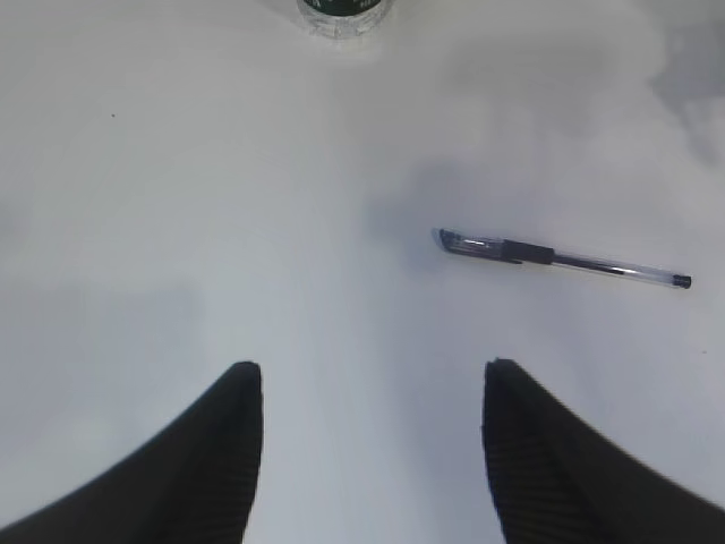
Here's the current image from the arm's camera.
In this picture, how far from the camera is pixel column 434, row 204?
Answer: 34.1 cm.
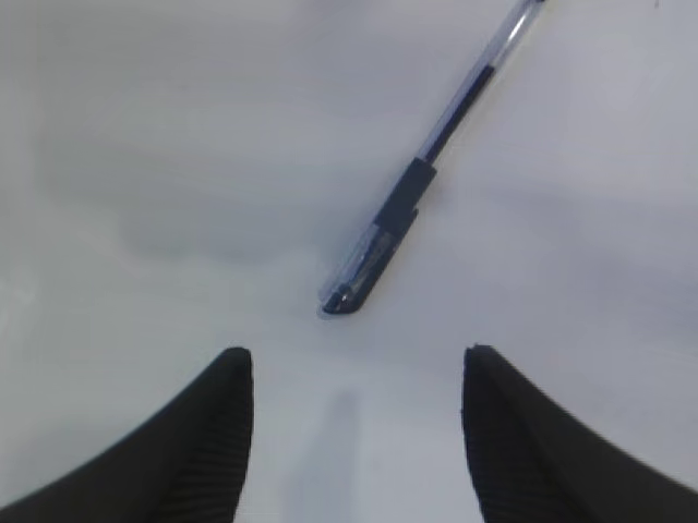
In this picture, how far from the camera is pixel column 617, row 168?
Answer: 19.9 cm.
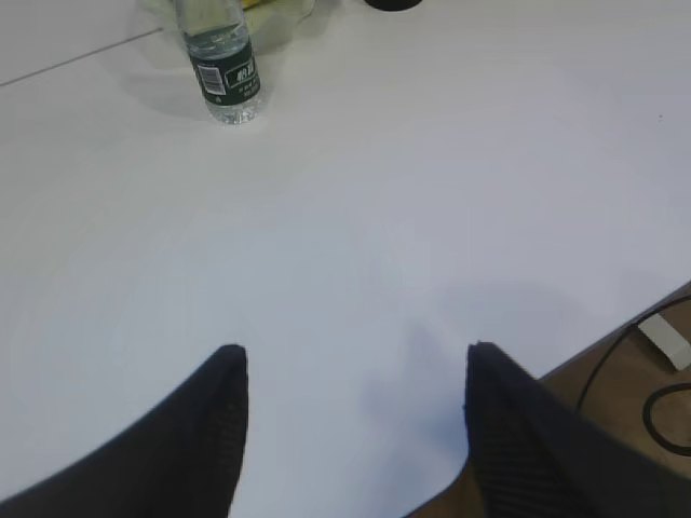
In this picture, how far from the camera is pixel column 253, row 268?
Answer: 44.8 cm.
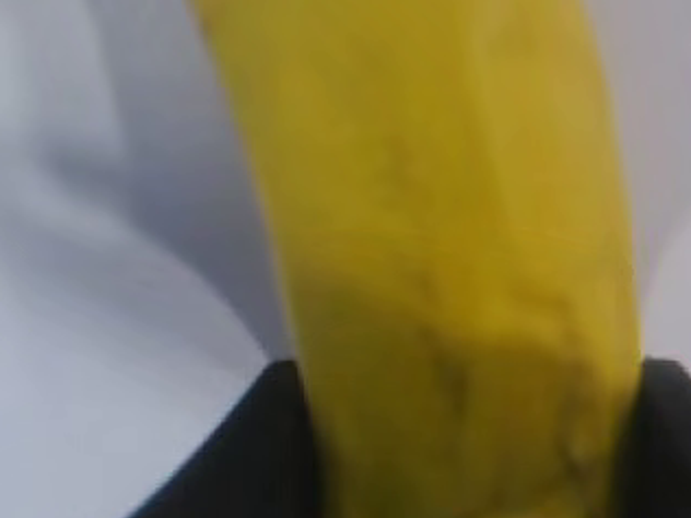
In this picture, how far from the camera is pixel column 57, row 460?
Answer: 13.7 cm.
